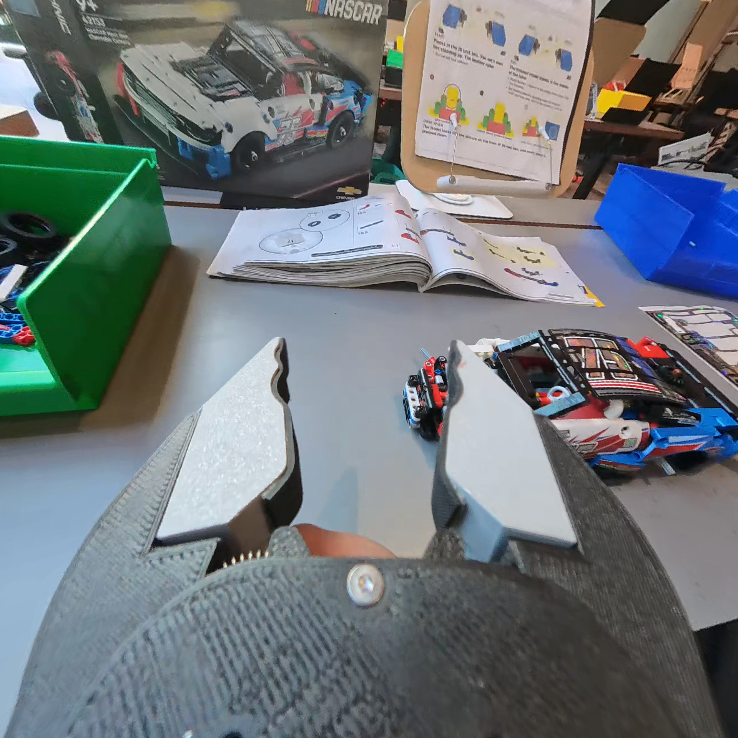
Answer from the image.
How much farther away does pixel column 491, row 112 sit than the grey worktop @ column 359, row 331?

15.8 centimeters

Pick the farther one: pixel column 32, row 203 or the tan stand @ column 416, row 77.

the tan stand @ column 416, row 77

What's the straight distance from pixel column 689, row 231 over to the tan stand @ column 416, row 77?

65.1 centimeters

